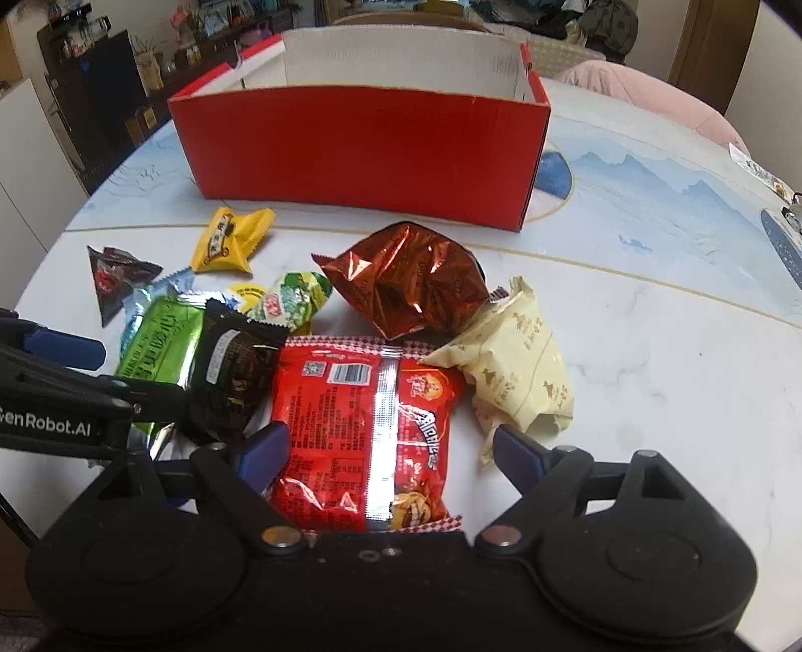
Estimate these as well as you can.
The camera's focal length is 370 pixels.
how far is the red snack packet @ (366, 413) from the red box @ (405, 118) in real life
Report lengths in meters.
0.173 m
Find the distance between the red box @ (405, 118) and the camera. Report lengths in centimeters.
20.0 cm
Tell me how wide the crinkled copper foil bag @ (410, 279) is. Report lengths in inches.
2.4 in
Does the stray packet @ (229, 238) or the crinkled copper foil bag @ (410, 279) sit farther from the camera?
The stray packet
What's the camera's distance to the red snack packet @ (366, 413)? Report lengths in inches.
6.3 in
